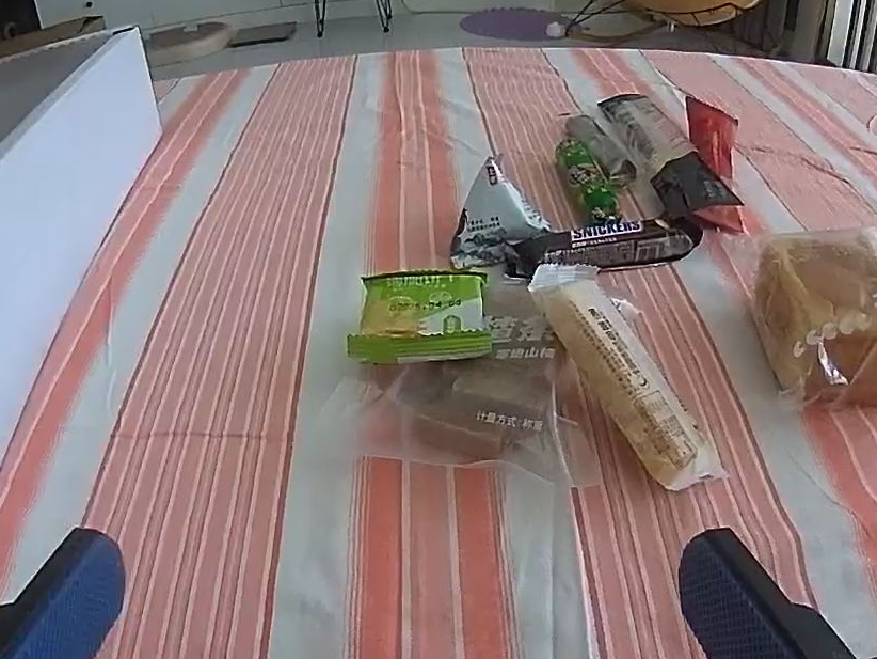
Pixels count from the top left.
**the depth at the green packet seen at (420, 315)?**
26.9 cm

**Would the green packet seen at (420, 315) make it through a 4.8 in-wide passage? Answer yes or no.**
yes

